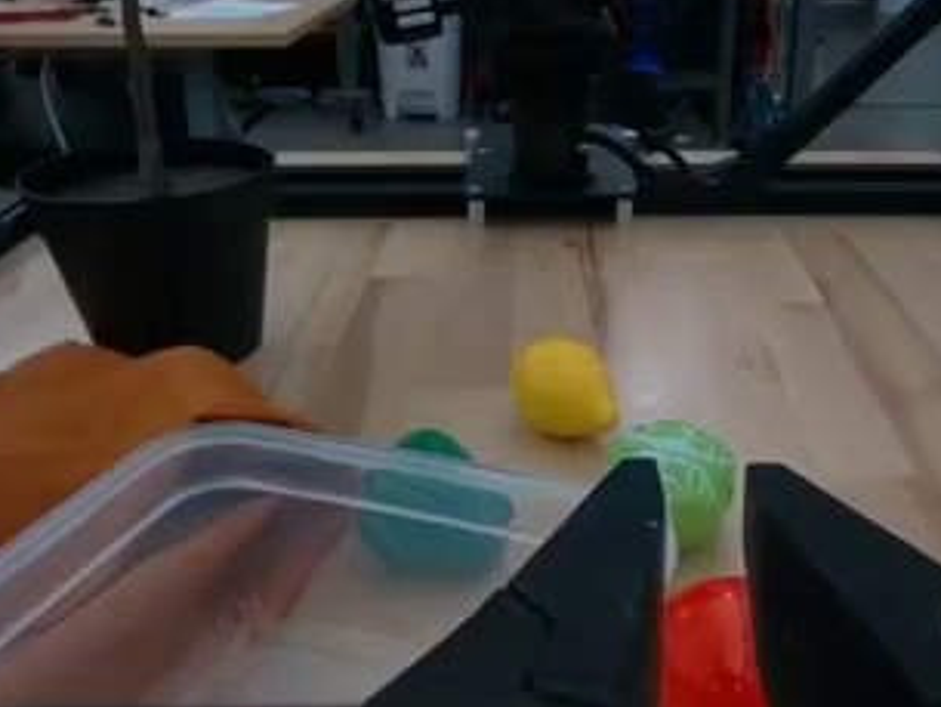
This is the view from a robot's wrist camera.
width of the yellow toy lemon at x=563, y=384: 1.7 in
